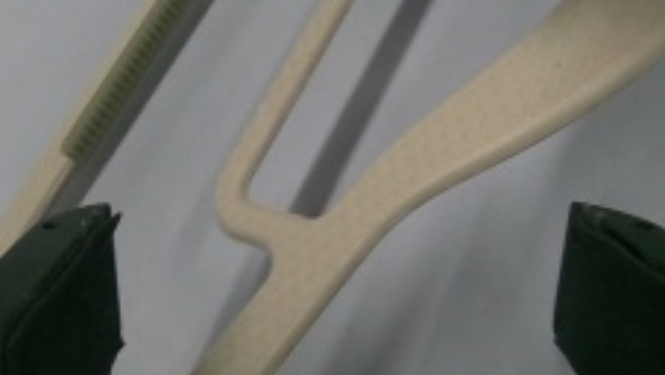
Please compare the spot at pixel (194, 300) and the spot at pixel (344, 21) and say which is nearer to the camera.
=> Pretty sure it's the spot at pixel (194, 300).
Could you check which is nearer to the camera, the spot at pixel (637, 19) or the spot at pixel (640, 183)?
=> The spot at pixel (637, 19) is closer.
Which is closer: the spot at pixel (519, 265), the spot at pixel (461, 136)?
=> The spot at pixel (461, 136).
